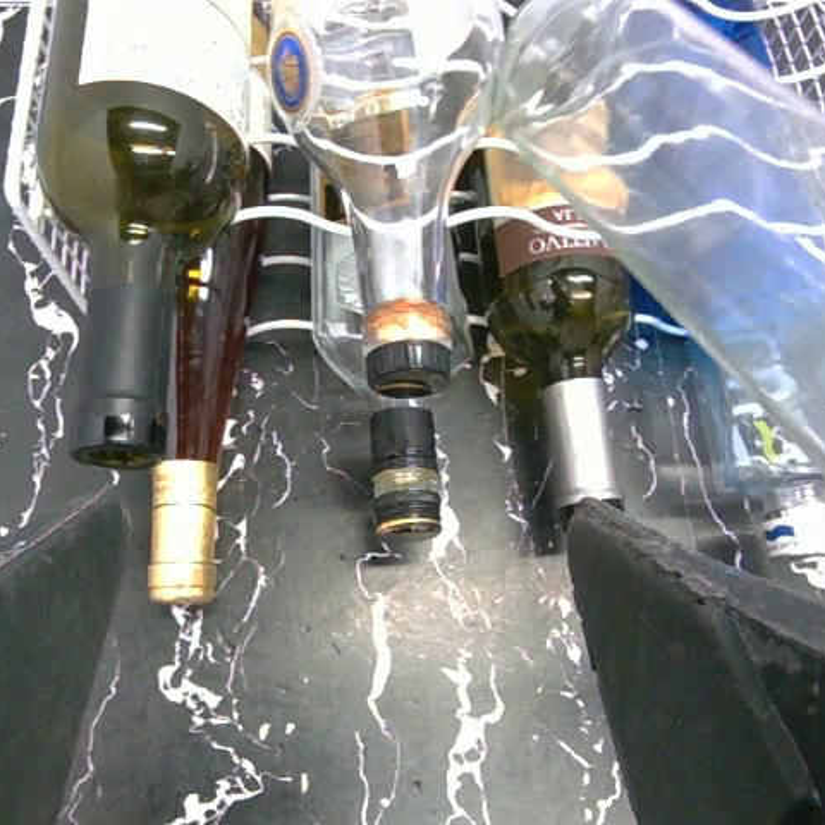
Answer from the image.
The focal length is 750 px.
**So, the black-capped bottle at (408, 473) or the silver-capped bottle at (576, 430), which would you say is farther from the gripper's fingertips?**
silver-capped bottle

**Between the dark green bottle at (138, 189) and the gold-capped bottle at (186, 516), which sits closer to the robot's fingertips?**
dark green bottle

